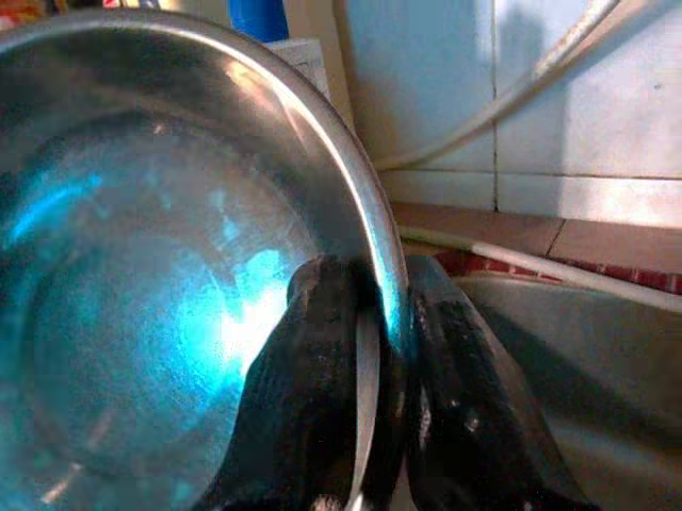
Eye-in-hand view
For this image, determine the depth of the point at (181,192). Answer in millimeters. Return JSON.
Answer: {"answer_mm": 133}
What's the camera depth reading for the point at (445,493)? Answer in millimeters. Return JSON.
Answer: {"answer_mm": 63}
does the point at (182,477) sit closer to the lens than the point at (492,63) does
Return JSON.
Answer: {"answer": true}
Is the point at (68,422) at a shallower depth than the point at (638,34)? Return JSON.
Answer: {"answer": true}
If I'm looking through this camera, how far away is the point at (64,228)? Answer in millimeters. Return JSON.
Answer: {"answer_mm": 142}
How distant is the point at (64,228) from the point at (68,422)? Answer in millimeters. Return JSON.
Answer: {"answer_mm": 62}
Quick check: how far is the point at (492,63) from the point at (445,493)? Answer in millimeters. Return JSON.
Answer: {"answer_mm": 337}
